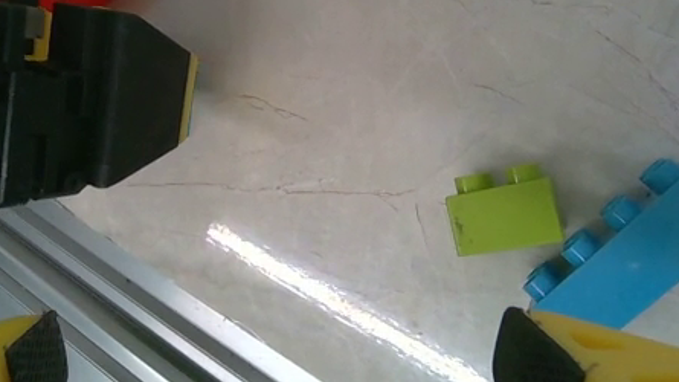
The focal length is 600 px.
Of the right or left border of the picture, which does the long blue lego at x=643, y=246 sit nearer to?
Answer: right
If the gripper's shell got scuffed by the lime lego at x=505, y=213, which side, right or left in the camera's view, would the scuff least likely be on?
Answer: left
Suppose a grasp at the current spot misses the long blue lego at x=643, y=246. Seen from the camera, which side of the long blue lego at x=643, y=246 did the empty grasp land on, right or left?
Answer: left
Of the left or right border of the picture, which does the lime lego at x=505, y=213 sit nearer to?
Answer: right
